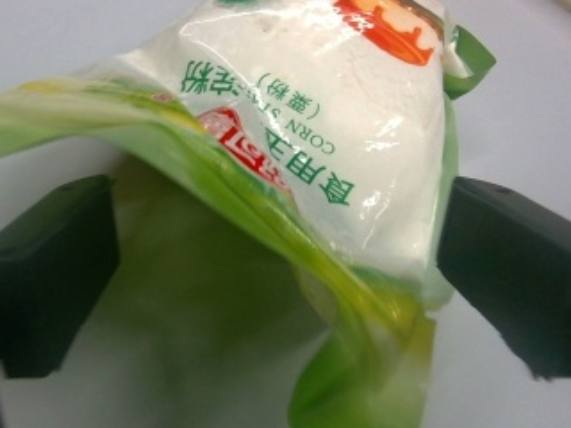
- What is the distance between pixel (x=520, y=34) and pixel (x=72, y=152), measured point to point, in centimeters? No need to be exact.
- Around 32 centimeters.
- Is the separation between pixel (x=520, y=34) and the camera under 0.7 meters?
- yes
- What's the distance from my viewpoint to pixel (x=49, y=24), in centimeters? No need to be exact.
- Around 18 centimeters.
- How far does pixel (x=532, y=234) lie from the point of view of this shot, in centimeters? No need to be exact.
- Around 7 centimeters.
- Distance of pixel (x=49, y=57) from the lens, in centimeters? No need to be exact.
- Its depth is about 17 centimeters.
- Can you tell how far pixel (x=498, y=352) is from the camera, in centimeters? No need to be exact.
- Depth: 17 centimeters.
